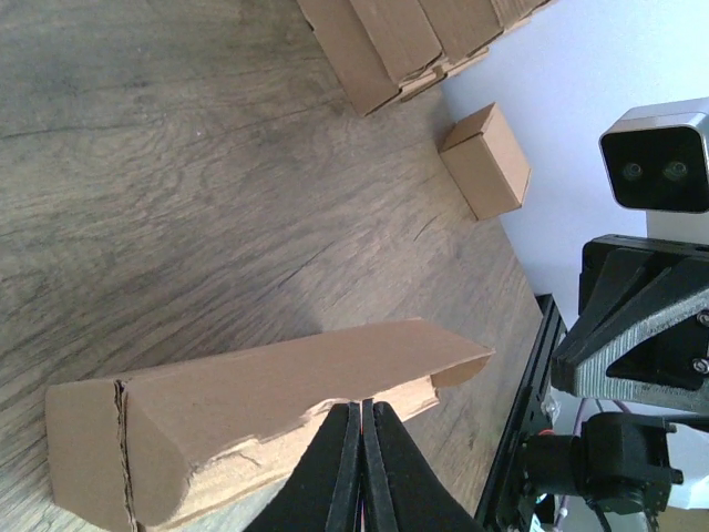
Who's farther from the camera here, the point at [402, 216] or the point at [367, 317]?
the point at [402, 216]
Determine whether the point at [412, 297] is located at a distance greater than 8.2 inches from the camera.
yes
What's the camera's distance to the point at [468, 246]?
~21.7 inches
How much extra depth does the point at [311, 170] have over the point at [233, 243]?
~3.0 inches
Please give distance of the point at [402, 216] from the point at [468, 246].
~5.4 inches
